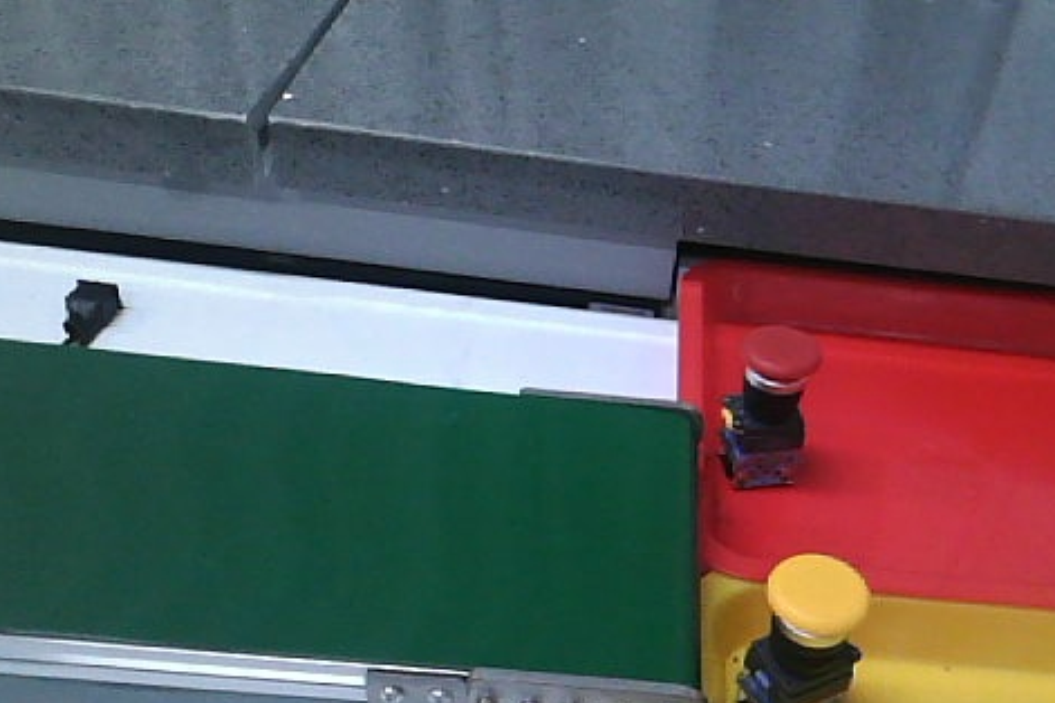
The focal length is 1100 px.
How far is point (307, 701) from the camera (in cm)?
43.0
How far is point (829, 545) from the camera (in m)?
0.521
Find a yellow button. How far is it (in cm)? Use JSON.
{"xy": [818, 596], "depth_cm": 39.6}
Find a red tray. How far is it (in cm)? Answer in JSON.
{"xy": [1018, 446], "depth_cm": 59.3}
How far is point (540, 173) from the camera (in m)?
0.581
